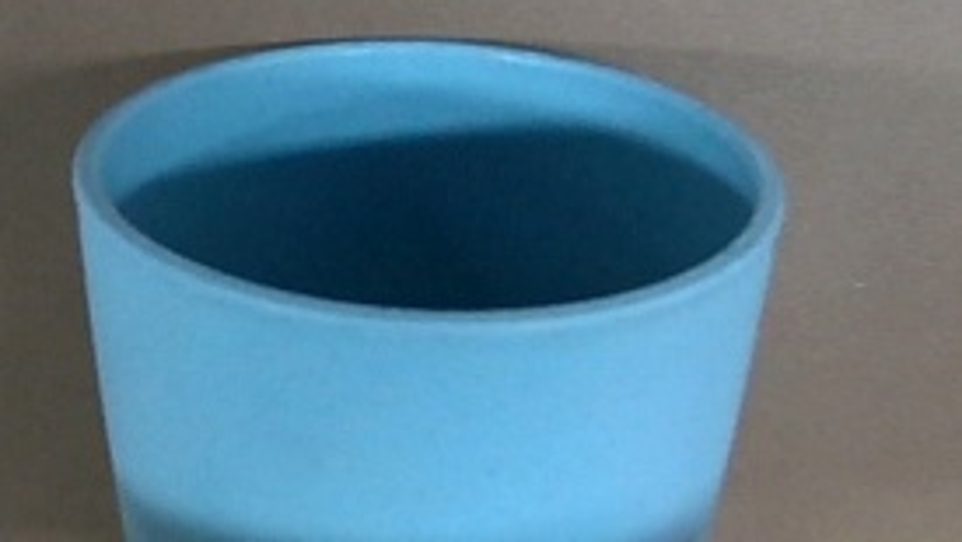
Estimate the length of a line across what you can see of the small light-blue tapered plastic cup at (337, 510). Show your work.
True size ≈ 6.9 cm
Edge pixels: (120, 510), (715, 510)
Size in pixels = 715 − 120 = 595 px
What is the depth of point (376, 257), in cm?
19.4
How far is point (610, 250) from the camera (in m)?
0.19
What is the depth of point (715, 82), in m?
0.19
